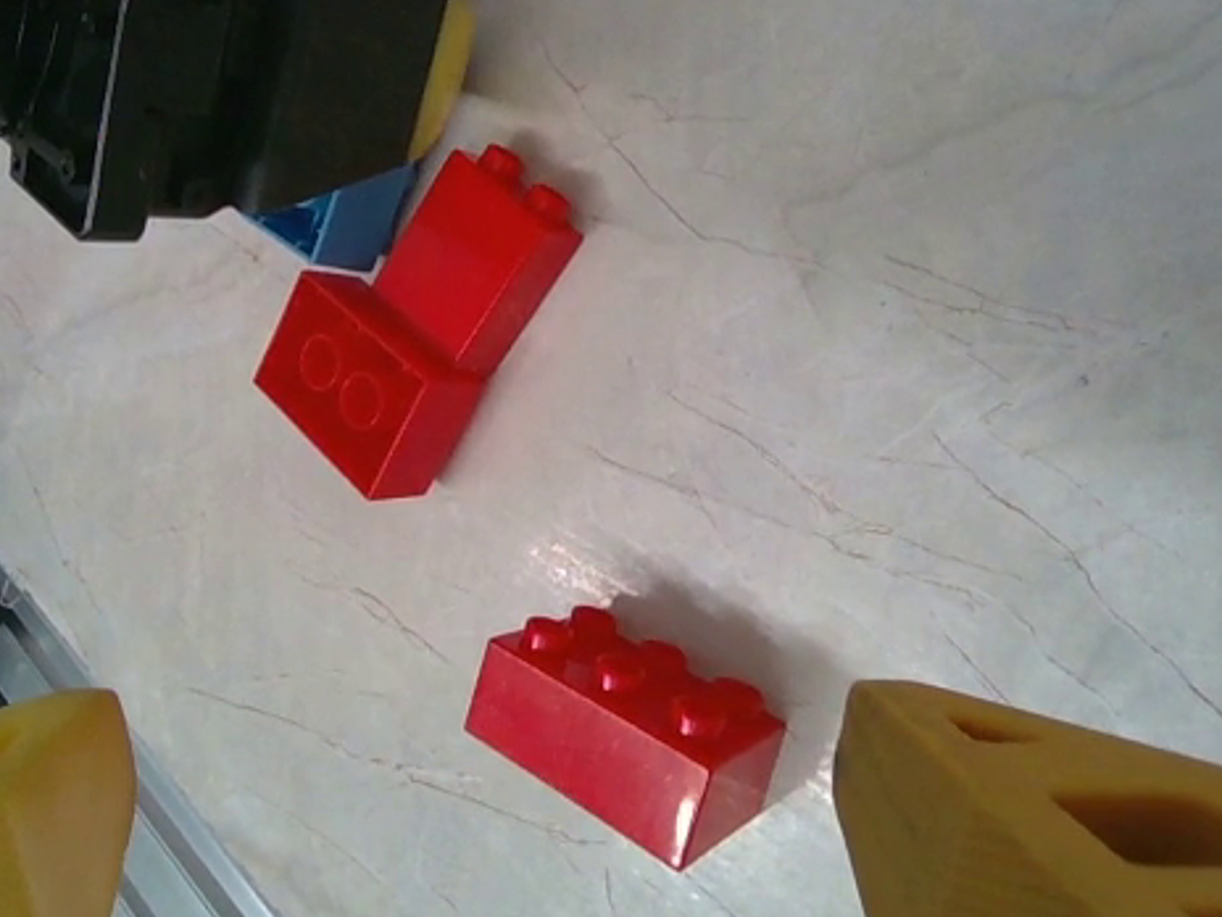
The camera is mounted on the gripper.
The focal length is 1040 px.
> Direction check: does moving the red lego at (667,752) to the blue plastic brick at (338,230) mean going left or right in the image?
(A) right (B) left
B
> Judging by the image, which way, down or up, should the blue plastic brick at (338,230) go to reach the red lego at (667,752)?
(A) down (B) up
A
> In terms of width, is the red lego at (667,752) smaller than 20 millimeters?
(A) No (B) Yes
A
